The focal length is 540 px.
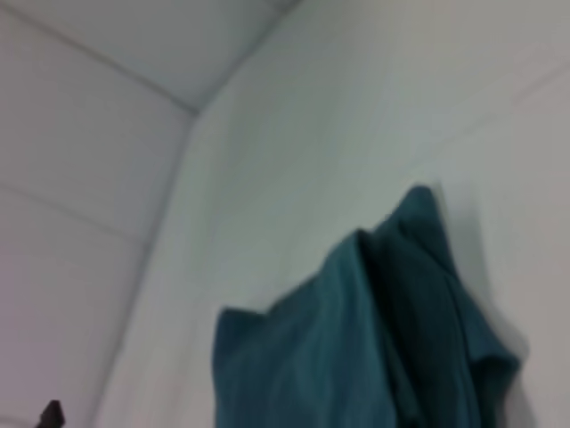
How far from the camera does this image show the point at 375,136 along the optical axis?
529mm

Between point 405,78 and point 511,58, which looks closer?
point 511,58

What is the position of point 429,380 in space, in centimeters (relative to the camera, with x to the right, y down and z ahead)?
(8.1, 9.6, 31.7)

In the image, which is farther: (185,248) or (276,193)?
(185,248)

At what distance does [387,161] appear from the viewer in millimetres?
491

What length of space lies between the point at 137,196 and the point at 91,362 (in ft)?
1.104

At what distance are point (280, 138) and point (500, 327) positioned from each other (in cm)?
47.3

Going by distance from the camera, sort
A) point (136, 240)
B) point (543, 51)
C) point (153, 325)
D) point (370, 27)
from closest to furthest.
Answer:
point (543, 51) < point (370, 27) < point (153, 325) < point (136, 240)

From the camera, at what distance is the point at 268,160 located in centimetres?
73.4

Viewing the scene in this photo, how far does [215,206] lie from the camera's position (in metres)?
0.827

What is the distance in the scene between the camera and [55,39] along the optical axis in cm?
109.0

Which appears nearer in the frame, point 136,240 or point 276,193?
point 276,193

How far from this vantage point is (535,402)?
11.02 inches

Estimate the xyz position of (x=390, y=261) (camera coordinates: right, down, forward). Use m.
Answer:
(0.069, 0.031, 0.370)

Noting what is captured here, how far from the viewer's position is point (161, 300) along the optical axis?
840mm

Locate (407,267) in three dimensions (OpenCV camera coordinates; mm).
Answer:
(78, 34, 362)

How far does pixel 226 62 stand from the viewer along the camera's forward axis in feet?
3.695

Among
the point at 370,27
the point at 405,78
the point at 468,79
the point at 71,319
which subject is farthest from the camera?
the point at 71,319

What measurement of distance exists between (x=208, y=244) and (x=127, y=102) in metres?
0.519

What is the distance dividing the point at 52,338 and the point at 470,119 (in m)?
0.772

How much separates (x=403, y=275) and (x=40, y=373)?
28.77 inches

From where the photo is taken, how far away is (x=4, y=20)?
40.95 inches

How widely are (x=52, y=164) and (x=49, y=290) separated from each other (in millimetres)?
241
